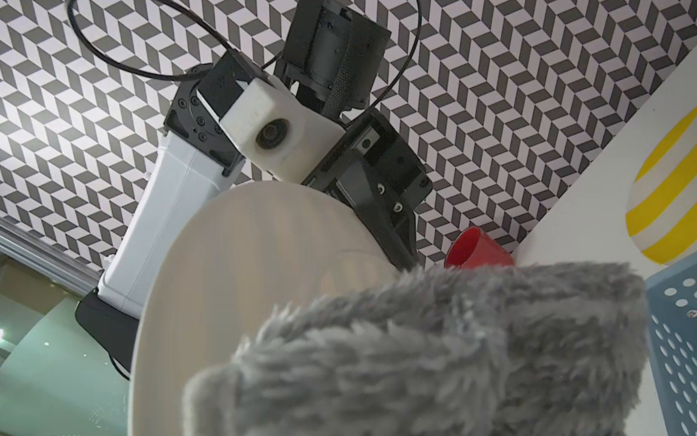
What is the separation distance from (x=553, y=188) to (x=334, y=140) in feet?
1.87

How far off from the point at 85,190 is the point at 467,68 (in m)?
0.65

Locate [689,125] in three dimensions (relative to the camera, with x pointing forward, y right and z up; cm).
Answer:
(49.0, 42.0, 10.5)

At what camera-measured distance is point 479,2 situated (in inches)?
23.79

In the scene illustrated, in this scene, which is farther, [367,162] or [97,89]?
[97,89]

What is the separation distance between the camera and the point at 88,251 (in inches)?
29.51

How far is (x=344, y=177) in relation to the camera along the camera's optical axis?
0.26m

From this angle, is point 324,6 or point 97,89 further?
point 97,89

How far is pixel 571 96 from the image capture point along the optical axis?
647 mm

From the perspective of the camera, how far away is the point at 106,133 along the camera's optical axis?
2.193ft

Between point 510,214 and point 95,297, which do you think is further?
point 510,214

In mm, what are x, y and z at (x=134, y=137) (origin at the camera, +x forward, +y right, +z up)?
(671, -332, 113)

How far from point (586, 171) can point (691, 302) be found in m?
0.34

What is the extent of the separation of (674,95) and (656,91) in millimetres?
41

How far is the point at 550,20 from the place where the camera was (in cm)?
60.9

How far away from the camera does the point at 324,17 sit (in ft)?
0.95

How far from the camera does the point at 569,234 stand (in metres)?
0.57
